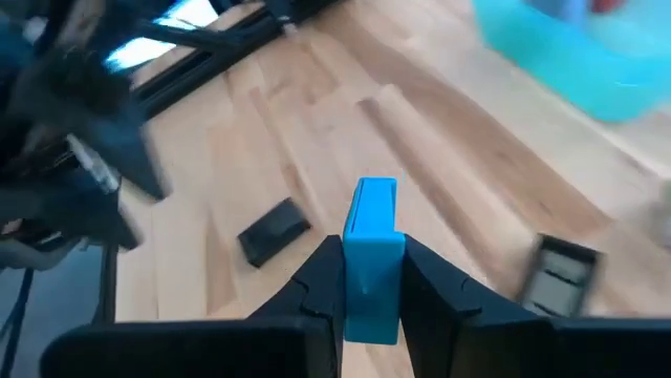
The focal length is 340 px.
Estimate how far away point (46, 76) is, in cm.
15.7
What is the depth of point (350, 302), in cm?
9.0
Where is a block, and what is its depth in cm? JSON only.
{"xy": [373, 214], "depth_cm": 10.2}
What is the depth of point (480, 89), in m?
0.317
